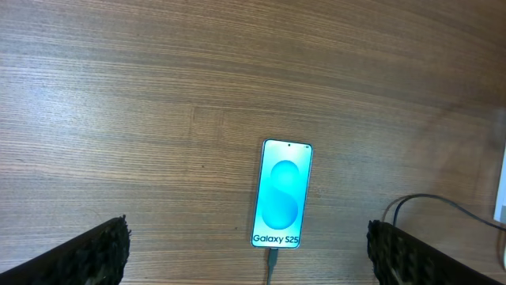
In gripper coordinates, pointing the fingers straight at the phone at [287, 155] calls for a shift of 4.5 cm to the right and 9.4 cm down.
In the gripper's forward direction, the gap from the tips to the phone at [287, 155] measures 23.1 cm.
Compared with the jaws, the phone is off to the right.
